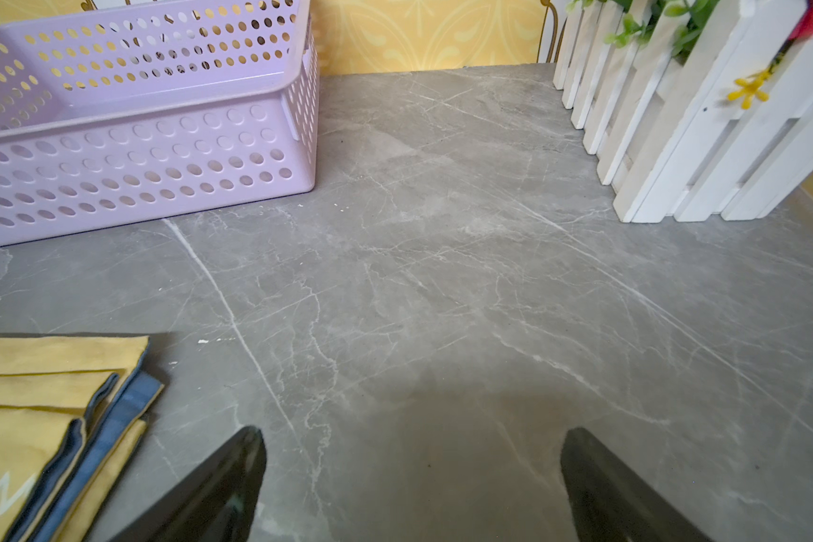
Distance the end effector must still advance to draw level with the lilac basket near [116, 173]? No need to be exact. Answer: 16cm
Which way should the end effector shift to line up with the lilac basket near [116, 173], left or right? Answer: left
